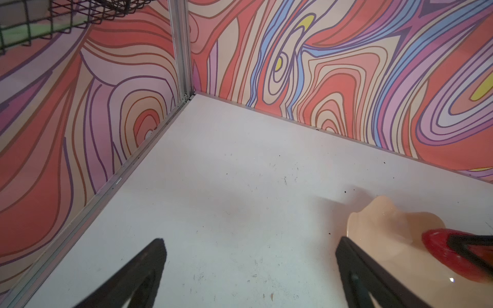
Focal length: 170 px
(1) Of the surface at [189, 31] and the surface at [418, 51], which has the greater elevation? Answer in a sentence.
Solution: It's the surface at [418, 51].
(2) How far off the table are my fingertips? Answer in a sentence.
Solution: The tips are 214 mm up.
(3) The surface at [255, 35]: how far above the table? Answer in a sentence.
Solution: It's 174 mm up.
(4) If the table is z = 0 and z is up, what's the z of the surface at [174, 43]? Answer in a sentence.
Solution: Its height is 119 mm.
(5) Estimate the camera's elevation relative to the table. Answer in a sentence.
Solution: The camera is at 317 mm.
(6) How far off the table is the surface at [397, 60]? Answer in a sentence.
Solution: It's 204 mm up.
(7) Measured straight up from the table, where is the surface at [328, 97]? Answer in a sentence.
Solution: Its height is 82 mm.
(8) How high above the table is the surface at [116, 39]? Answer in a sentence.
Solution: Its height is 174 mm.
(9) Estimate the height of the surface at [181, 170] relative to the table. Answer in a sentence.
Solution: It's 0 mm up.
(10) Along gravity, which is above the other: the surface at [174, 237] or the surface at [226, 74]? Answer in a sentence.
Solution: The surface at [226, 74] is higher.
